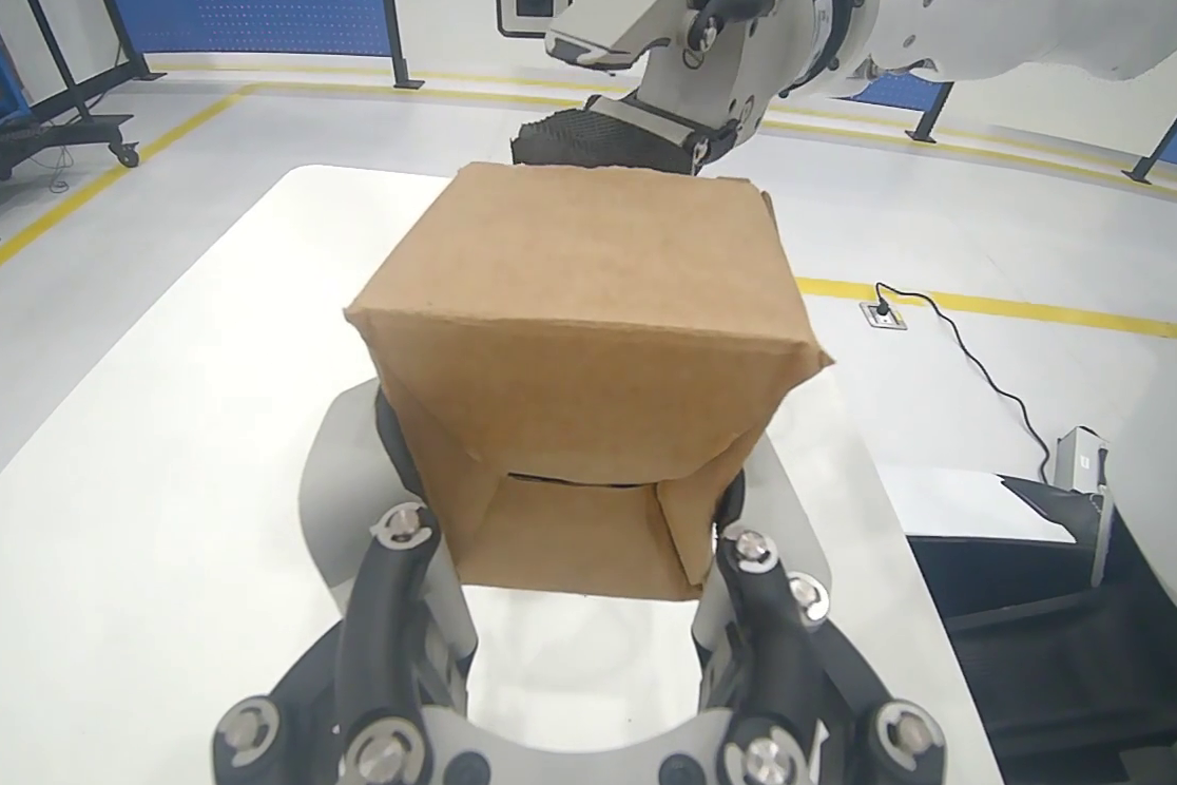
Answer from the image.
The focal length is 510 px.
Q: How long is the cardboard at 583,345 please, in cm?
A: Around 10.4 centimeters
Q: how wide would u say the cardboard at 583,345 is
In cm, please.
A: Around 7.2 centimeters
